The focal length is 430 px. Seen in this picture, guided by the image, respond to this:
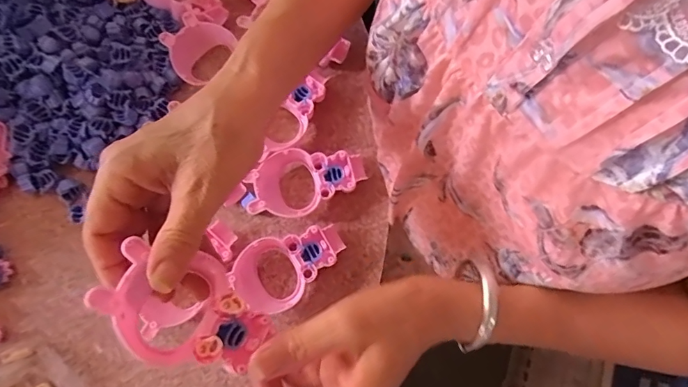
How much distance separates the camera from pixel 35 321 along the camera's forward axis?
0.372 meters

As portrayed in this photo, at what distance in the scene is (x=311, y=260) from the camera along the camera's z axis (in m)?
0.359

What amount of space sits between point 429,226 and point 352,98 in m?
0.146

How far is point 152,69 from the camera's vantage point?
413 mm

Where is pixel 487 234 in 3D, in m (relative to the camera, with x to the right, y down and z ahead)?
(0.104, 0.030, 0.307)

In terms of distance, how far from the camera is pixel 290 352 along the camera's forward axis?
0.223m

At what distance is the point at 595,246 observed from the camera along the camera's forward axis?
0.776 ft

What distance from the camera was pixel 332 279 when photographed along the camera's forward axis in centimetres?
36.7

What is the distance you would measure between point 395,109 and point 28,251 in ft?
1.155

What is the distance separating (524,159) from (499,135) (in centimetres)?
2.0

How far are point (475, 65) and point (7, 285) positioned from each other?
0.421m

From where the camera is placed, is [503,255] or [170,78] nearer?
[503,255]

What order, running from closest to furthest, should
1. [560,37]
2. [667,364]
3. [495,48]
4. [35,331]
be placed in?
1. [560,37]
2. [495,48]
3. [667,364]
4. [35,331]

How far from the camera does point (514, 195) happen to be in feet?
0.827

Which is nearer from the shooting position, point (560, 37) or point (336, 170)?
point (560, 37)

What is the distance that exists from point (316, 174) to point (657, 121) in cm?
25.9

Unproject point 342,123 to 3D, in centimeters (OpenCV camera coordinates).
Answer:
(-0.1, -6.6, 40.5)

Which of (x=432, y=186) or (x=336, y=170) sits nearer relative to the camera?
(x=432, y=186)

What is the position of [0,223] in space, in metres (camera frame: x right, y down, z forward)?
(-0.312, 0.028, 0.395)

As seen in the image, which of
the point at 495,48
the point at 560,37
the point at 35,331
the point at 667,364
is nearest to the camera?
the point at 560,37

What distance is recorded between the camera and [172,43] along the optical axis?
1.312 ft

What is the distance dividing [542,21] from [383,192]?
0.229m

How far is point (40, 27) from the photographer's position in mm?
393
